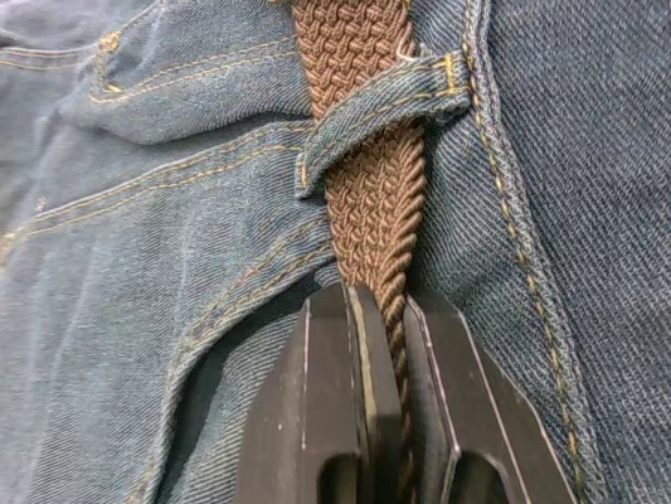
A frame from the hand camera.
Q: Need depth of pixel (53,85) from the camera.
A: Approx. 240 mm
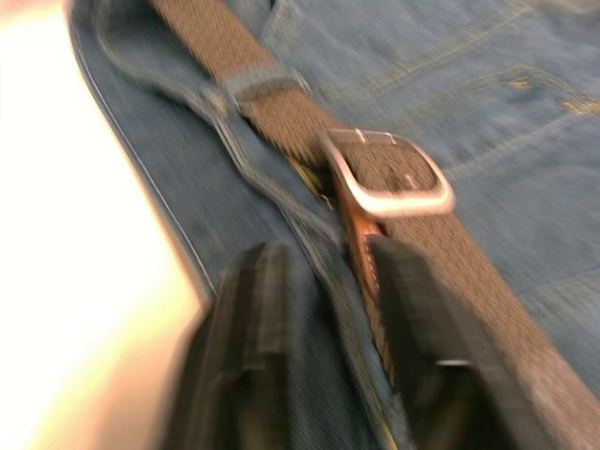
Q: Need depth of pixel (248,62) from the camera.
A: Approx. 154 mm
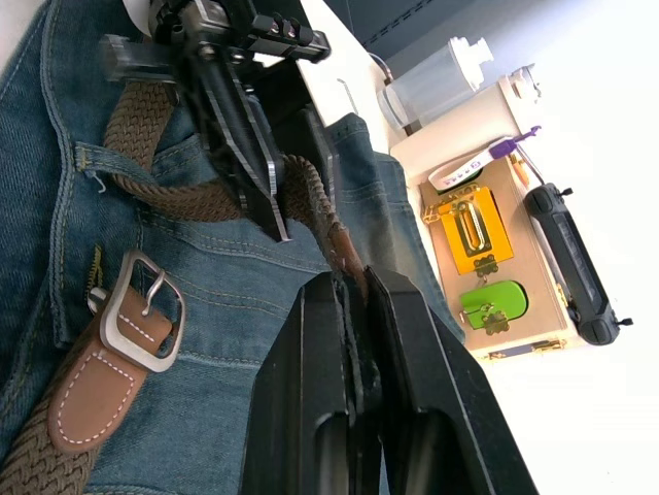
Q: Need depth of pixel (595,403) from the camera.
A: Approx. 528 mm
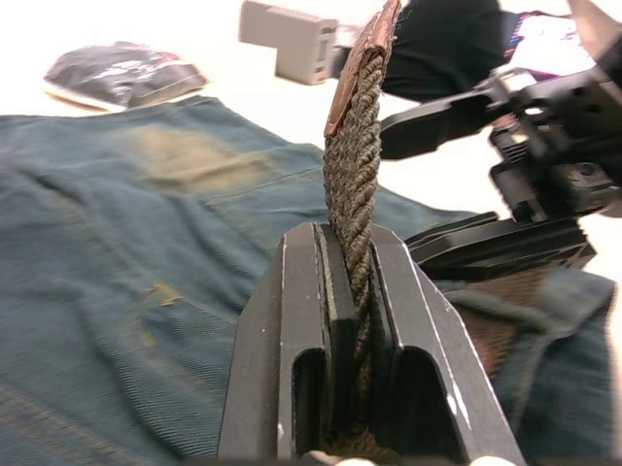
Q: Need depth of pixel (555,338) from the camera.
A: Approx. 181 mm
